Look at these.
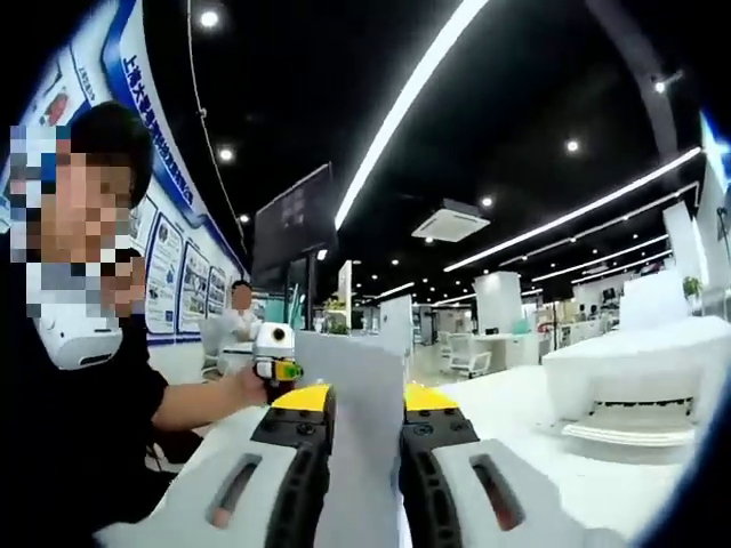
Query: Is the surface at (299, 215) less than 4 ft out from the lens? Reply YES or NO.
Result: YES
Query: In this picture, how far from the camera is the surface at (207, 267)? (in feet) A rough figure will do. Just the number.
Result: 10
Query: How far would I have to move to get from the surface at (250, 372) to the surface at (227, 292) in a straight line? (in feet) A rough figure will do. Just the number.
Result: 15
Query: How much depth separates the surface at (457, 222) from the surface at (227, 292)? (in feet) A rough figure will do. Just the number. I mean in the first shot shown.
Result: 3
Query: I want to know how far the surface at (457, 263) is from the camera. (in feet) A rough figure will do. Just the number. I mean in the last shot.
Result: 17
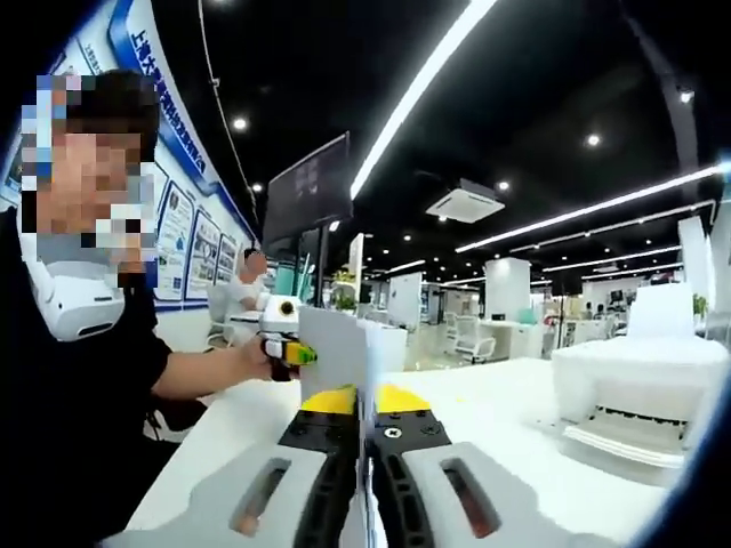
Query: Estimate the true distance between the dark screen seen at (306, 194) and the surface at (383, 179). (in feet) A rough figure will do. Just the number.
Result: 9
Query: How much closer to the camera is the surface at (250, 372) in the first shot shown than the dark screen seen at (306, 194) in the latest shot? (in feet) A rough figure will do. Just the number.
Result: 2
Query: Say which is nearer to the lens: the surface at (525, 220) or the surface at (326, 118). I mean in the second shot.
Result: surface at (326, 118)
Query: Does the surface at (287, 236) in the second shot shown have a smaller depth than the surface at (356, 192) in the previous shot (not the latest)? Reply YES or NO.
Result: YES
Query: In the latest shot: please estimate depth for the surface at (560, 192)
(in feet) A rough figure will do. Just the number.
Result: 9
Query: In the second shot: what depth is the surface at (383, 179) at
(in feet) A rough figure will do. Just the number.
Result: 11
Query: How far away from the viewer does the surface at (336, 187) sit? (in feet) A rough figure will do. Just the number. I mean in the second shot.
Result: 3
